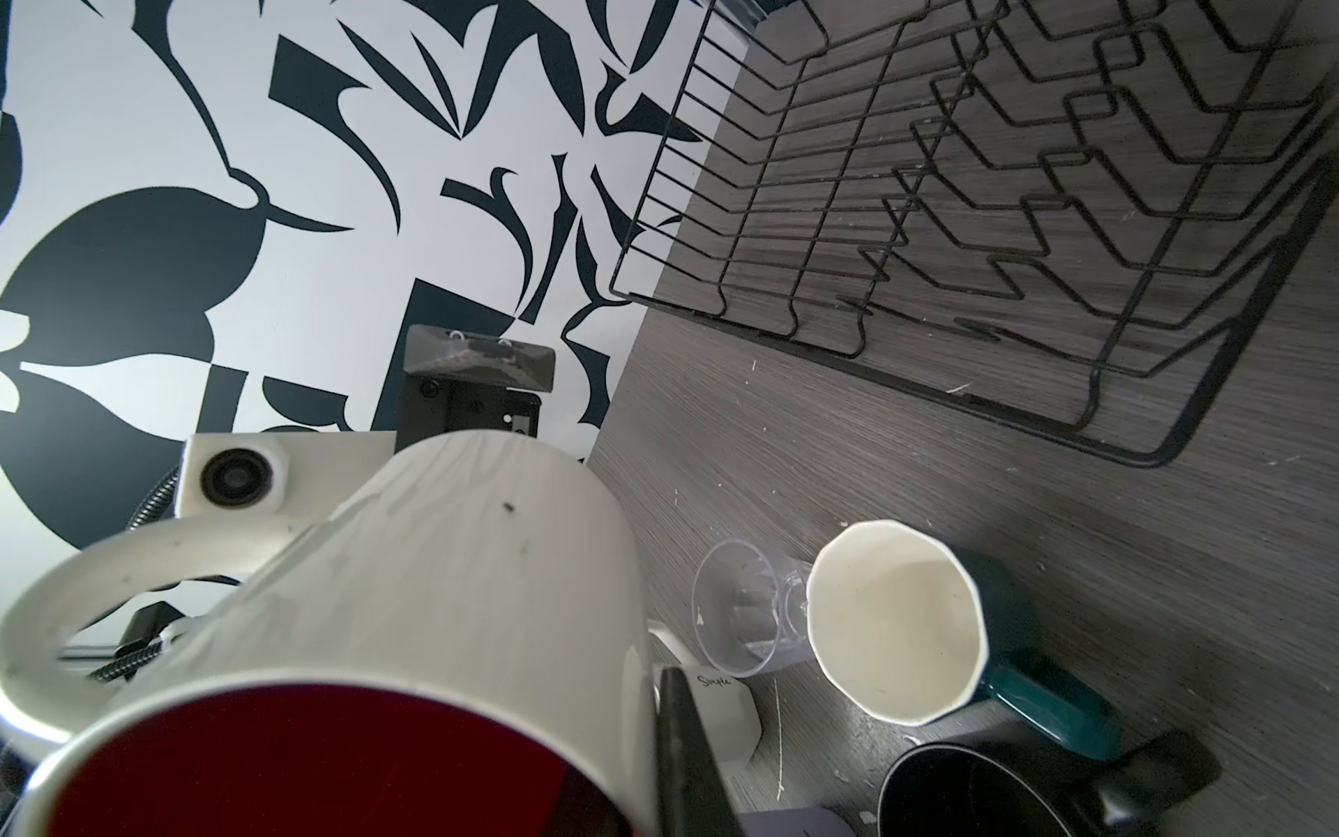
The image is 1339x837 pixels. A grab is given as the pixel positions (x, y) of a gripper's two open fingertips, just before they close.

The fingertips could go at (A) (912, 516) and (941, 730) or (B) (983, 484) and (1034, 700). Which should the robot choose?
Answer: A

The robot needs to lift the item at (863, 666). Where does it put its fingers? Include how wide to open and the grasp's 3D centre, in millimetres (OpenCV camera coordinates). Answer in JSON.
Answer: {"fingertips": [[929, 515], [955, 734]], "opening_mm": 90, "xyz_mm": [141, 87, 221]}

